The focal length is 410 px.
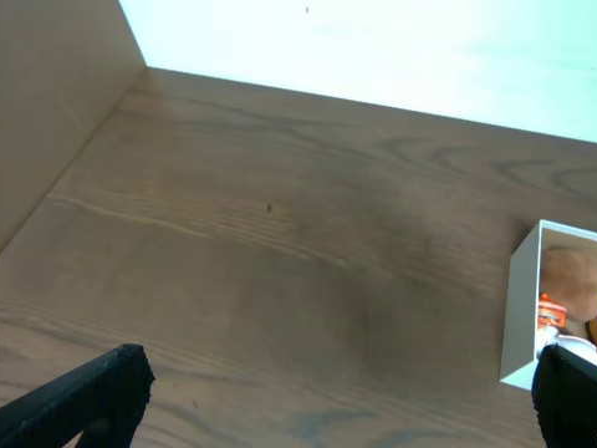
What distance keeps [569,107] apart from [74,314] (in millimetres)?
828

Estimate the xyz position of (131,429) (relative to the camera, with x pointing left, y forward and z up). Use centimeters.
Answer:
(3.8, 9.5, -4.7)

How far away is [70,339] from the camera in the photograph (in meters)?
0.555

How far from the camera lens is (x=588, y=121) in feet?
2.125

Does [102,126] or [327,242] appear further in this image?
[102,126]

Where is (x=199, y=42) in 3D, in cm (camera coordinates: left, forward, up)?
(18.3, 77.2, 33.9)

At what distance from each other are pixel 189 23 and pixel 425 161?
1.604ft

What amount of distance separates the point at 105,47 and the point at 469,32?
0.617m

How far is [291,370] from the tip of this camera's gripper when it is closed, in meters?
0.442

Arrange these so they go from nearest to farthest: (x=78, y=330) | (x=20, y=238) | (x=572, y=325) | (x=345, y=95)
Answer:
1. (x=572, y=325)
2. (x=78, y=330)
3. (x=20, y=238)
4. (x=345, y=95)

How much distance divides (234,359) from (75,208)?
36.7 centimetres

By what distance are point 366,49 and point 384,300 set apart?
0.419m

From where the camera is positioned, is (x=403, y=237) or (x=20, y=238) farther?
(x=20, y=238)

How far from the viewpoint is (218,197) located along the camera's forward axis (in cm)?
66.5

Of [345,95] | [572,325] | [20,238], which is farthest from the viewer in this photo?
[345,95]

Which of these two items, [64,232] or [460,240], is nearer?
[460,240]

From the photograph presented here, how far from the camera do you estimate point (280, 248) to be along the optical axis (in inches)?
23.88

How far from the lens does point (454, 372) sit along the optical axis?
492mm

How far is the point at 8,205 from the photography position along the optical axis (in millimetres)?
629

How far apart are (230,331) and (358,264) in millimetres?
200

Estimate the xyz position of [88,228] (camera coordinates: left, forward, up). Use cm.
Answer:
(32.0, 65.0, -0.7)

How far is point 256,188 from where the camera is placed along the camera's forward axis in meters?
0.669

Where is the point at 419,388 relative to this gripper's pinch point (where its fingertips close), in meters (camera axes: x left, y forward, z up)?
(-0.143, 0.391, -0.170)

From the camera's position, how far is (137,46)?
81.9 cm

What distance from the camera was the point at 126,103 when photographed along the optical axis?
80.2cm

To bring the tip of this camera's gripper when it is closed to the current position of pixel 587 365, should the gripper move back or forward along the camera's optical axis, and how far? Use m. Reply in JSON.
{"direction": "back", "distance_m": 0.020}

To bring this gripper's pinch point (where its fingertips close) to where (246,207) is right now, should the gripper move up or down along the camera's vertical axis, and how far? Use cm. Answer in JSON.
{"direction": "up", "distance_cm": 6.0}
